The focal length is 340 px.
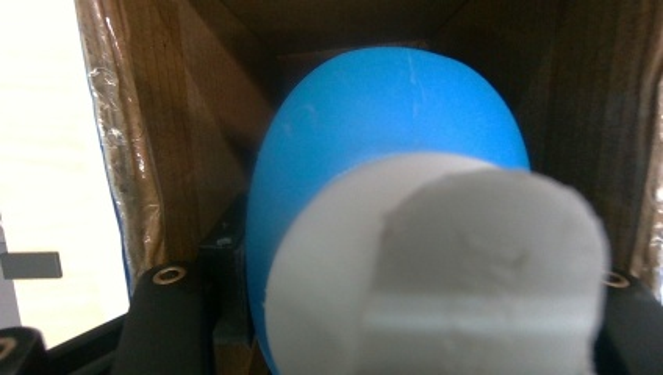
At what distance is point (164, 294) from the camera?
72 millimetres

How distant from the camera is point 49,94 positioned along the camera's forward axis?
0.762 ft

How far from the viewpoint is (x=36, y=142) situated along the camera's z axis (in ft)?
0.789

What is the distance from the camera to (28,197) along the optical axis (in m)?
0.249

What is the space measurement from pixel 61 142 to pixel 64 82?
0.140 ft

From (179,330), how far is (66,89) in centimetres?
24.5

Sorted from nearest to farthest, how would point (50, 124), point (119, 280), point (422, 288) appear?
point (422, 288) < point (50, 124) < point (119, 280)

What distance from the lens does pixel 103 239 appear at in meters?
0.257

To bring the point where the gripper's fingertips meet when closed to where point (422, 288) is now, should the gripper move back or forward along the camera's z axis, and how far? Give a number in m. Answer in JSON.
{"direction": "back", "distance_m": 0.055}

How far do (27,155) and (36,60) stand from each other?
0.222ft

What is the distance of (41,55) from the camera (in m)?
0.227

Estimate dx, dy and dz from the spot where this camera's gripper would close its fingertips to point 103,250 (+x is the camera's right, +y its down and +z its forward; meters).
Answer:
(-0.185, 0.041, 0.146)

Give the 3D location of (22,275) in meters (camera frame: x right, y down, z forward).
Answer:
(-0.241, 0.068, 0.263)

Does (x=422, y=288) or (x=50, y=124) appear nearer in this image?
(x=422, y=288)

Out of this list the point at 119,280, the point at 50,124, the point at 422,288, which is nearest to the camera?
the point at 422,288

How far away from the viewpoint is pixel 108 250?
10.23 inches

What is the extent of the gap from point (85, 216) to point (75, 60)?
111 millimetres

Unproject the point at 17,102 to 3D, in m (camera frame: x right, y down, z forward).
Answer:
(-0.218, -0.060, 0.234)

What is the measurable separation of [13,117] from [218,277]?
0.852 ft

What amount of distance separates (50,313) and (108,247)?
0.078 metres

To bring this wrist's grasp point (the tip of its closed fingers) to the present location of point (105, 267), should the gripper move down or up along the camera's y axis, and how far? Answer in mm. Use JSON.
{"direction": "down", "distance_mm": 55}

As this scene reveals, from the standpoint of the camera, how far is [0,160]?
0.244 m

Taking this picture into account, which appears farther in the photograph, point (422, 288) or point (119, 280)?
point (119, 280)

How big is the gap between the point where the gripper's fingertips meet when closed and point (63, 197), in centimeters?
24.9

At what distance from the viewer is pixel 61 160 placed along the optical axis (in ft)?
0.797

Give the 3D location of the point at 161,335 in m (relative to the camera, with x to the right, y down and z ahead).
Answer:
(-0.032, 0.028, 0.063)
